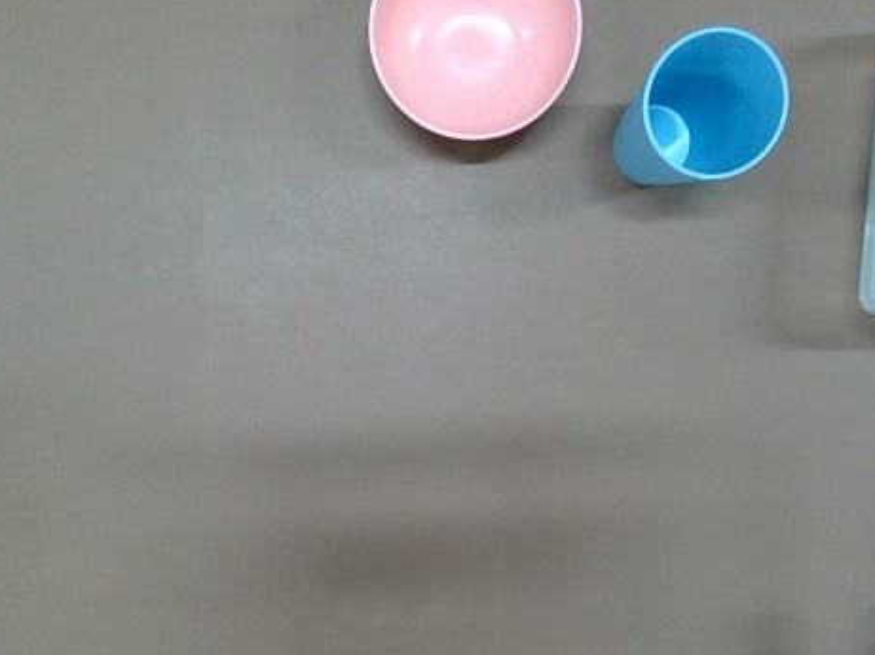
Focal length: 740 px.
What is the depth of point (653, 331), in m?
0.540
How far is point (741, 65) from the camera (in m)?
0.435
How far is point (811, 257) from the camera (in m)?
0.530
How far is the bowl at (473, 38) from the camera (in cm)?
48.1
